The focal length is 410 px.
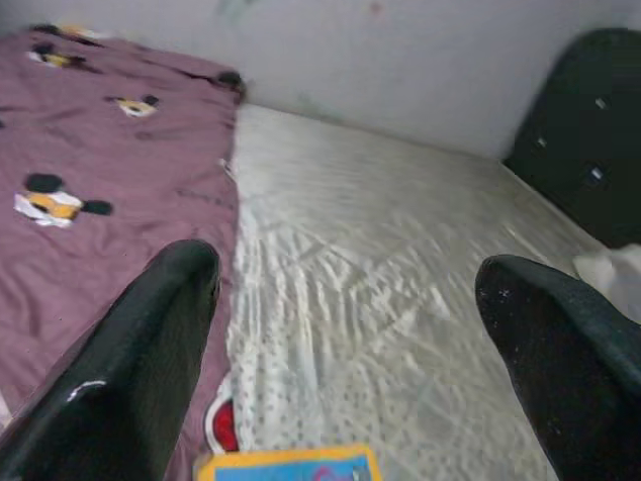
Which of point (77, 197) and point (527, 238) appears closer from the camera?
point (77, 197)

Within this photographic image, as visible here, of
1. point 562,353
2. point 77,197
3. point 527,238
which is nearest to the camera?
point 562,353

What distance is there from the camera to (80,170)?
27.64 inches

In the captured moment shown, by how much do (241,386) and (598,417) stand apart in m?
0.451

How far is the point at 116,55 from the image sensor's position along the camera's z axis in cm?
111.2

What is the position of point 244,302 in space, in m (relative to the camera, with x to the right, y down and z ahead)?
(-0.107, 0.088, 0.581)

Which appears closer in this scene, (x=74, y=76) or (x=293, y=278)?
(x=293, y=278)

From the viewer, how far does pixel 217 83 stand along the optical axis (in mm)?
1180

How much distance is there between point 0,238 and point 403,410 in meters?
0.548

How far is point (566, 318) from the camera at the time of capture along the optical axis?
0.068 m

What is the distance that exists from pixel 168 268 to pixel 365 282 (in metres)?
0.634

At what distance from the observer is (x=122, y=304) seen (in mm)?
71

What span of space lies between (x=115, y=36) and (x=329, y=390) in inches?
46.58

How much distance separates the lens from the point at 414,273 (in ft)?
2.533

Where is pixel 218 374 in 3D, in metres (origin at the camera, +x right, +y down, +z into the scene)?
(-0.109, 0.145, 0.445)

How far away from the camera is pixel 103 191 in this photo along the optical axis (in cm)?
67.1

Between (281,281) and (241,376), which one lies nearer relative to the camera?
(241,376)

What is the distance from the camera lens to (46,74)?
955 millimetres

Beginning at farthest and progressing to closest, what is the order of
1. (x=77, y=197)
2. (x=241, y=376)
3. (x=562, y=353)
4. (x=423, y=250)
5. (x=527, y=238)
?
(x=527, y=238) → (x=423, y=250) → (x=77, y=197) → (x=241, y=376) → (x=562, y=353)

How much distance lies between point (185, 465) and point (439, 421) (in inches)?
11.92

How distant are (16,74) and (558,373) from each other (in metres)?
1.172

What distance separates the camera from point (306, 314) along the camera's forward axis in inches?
23.46

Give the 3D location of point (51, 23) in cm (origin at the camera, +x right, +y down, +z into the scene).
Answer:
(-74.1, -59.7, 113.5)
